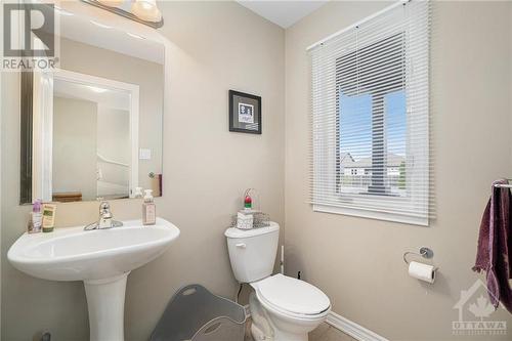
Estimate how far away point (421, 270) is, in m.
1.28
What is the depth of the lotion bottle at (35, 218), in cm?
110.0
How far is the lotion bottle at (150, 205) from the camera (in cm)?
132.5
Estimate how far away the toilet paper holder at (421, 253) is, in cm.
132.6
